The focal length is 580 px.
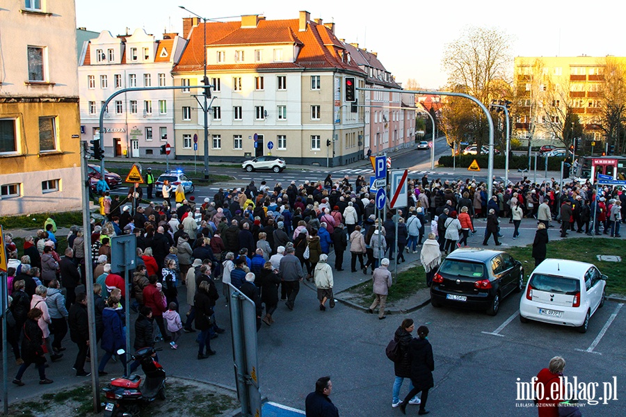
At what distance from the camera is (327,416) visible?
631 centimetres

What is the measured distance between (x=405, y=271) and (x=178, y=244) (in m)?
6.76

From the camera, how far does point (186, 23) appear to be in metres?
62.2

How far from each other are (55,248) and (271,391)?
9639mm

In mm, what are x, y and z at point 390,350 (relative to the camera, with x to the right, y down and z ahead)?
(1133, 2078, 8438)

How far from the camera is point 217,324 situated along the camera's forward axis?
1255cm

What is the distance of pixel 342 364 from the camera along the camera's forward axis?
10367 millimetres

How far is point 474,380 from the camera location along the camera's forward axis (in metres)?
9.69

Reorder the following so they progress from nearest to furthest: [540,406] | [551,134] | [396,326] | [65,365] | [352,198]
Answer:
[540,406], [65,365], [396,326], [352,198], [551,134]

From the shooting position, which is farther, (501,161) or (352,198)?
(501,161)

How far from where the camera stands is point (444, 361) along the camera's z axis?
1057 cm

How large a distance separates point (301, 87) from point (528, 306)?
45.6 metres

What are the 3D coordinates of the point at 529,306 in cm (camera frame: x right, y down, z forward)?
(457, 206, 1218)

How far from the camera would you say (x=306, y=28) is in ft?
189

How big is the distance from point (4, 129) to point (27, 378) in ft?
51.0

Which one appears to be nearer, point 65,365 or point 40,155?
point 65,365

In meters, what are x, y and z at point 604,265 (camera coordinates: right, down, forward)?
(8.99, 1.75, 17.83)

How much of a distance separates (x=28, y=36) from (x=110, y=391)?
1927cm

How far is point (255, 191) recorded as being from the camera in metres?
25.5

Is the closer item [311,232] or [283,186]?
[311,232]

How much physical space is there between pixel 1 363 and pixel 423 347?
7.68 metres

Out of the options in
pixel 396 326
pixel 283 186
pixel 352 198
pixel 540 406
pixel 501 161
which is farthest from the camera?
pixel 501 161

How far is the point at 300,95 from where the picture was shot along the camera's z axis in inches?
2184
